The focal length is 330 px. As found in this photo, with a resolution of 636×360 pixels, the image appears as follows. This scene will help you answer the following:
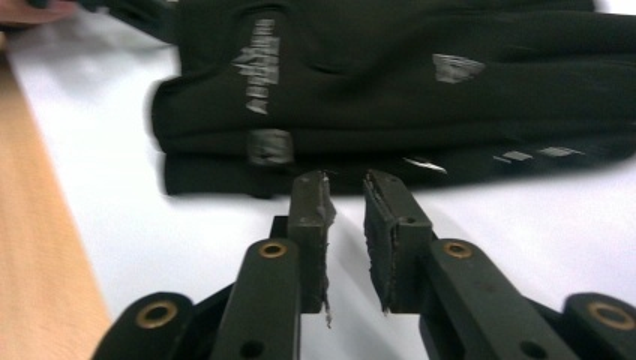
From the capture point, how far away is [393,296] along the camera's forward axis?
75 mm

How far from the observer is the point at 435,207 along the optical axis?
119mm

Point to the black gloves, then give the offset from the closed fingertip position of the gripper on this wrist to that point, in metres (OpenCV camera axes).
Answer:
(390, 83), offset (0.019, -0.043, 0.011)

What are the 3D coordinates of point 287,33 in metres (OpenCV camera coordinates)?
(-0.013, -0.061, 0.136)

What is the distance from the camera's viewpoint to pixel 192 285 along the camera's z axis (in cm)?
12.1

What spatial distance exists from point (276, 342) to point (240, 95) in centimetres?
9.7

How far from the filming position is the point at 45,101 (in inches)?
7.06

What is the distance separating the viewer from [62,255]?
14.9 cm

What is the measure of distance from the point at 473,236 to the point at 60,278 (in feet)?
0.58

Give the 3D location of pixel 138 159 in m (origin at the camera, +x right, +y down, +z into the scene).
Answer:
(-0.085, -0.009, 0.155)

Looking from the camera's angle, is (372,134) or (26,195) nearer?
(372,134)

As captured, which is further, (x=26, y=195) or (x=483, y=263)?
(x=26, y=195)

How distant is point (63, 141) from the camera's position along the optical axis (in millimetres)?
163

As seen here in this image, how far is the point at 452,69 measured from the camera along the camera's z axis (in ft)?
0.40

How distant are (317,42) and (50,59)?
0.18 m

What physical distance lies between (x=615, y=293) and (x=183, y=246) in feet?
0.51

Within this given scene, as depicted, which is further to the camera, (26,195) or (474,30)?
(26,195)

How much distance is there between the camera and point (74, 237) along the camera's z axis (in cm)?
15.3
